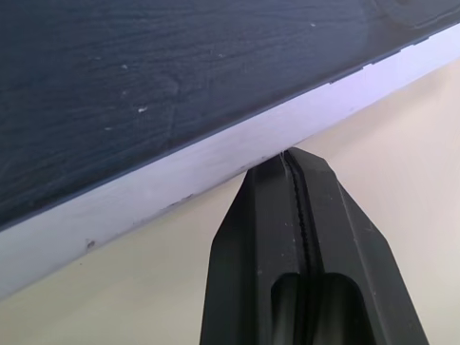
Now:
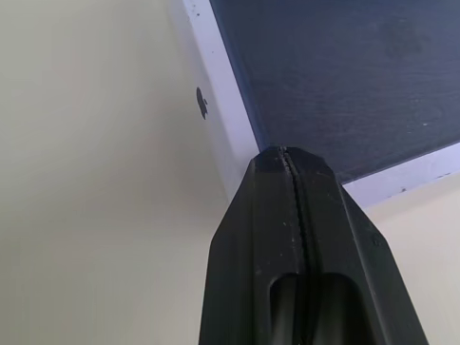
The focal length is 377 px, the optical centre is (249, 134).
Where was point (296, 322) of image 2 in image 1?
on the gripper
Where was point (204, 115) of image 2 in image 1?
out of view
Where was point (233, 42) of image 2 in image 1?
out of view
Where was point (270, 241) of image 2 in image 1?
on the gripper
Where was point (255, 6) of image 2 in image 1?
out of view
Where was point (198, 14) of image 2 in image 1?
out of view
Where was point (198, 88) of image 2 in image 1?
out of view
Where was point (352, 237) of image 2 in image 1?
on the gripper
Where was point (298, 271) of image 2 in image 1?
on the gripper
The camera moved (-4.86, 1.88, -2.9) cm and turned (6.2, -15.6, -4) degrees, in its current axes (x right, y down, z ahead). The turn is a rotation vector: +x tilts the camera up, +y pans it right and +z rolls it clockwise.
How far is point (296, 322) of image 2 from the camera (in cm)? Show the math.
Same point in image 1: it moves with the camera, so can't triangulate
Depth ≈ 6.2 cm
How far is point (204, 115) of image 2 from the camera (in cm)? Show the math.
Same point in image 1: out of view, so can't triangulate
Depth ≈ 11.0 cm
